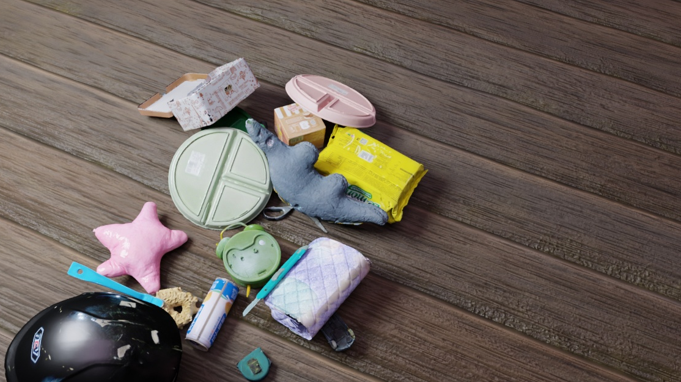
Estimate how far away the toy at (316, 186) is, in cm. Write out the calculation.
Edges: (248, 118), (360, 222)
Real span ≈ 32.2 cm
Apparent span = √((360 − 248)² + (222 − 118)²) = 153 px
Focal length ≈ 560 px
Distance from the camera = focal length × real span ÷ apparent span = 560 × 32.2 ÷ 153 = 117.9 cm
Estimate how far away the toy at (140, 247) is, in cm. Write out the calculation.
Edges: (154, 202), (111, 277)
Real span ≈ 17.7 cm
Apparent span = √((154 − 111)² + (277 − 202)²) = 86 px
Distance from the camera = focal length × real span ÷ apparent span = 560 × 17.7 ÷ 86 = 115.3 cm
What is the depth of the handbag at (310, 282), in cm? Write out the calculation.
Edges: (348, 246), (283, 325)
Real span ≈ 20.0 cm
Apparent span = √((348 − 283)² + (325 − 246)²) = 102 px
Distance from the camera = focal length × real span ÷ apparent span = 560 × 20.0 ÷ 102 = 109.8 cm
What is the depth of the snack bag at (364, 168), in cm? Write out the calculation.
Edges: (322, 148), (410, 197)
Real span ≈ 22.1 cm
Apparent span = √((410 − 322)² + (197 − 148)²) = 101 px
Distance from the camera = focal length × real span ÷ apparent span = 560 × 22.1 ÷ 101 = 122.5 cm
